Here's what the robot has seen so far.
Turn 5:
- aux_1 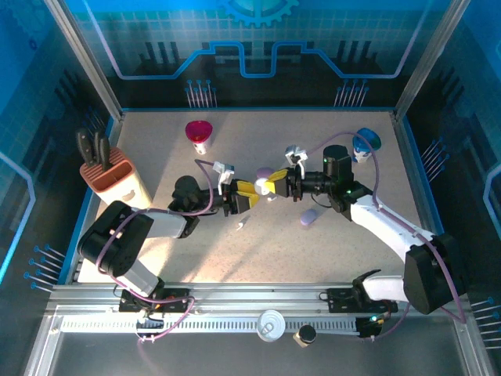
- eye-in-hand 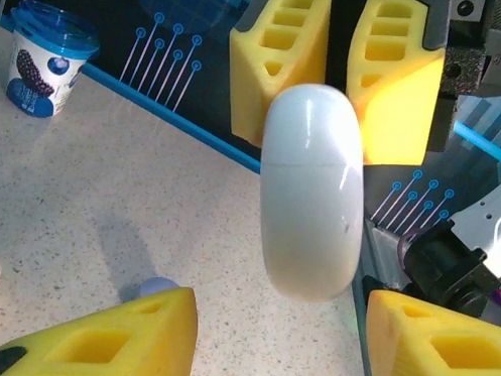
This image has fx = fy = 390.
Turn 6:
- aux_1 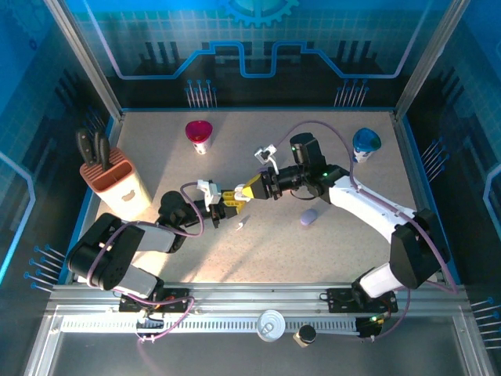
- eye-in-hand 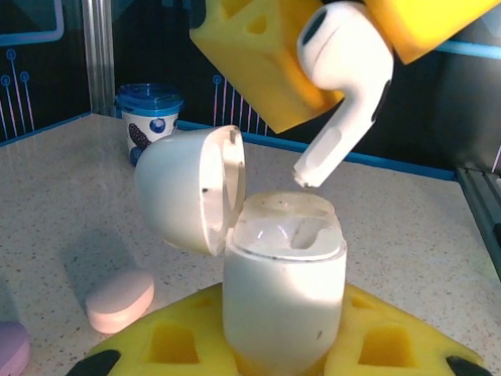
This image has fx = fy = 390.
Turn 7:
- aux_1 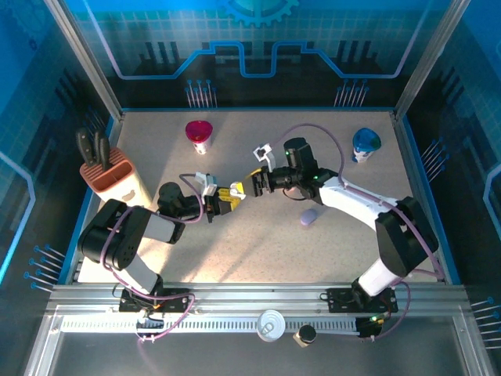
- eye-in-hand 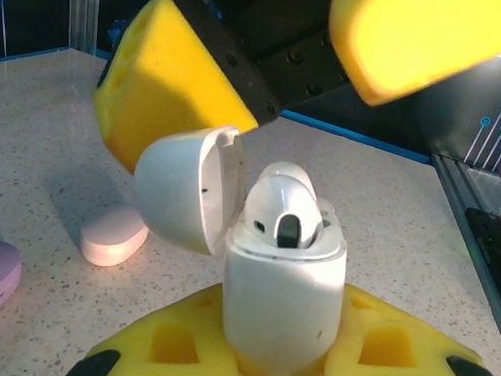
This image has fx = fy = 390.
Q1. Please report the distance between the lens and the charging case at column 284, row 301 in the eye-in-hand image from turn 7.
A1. The camera is separated from the charging case at column 284, row 301 in the eye-in-hand image from turn 7 by 5.7 centimetres.

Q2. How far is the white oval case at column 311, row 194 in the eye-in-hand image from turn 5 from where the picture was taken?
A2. The estimated depth of the white oval case at column 311, row 194 in the eye-in-hand image from turn 5 from the camera is 7.7 centimetres.

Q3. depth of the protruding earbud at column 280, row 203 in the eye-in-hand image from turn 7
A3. The range from the camera to the protruding earbud at column 280, row 203 in the eye-in-hand image from turn 7 is 6.1 centimetres.

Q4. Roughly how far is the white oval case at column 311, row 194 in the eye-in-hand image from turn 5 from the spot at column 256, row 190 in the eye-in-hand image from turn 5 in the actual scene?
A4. Measured point to point, the white oval case at column 311, row 194 in the eye-in-hand image from turn 5 and the spot at column 256, row 190 in the eye-in-hand image from turn 5 are 53.9 centimetres apart.

